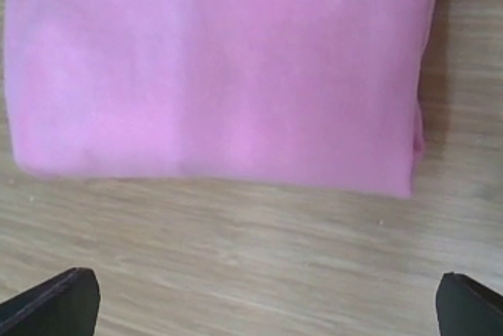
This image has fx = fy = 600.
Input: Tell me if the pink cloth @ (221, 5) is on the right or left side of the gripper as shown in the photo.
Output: left
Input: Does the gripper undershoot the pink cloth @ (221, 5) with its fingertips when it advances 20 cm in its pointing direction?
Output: No.
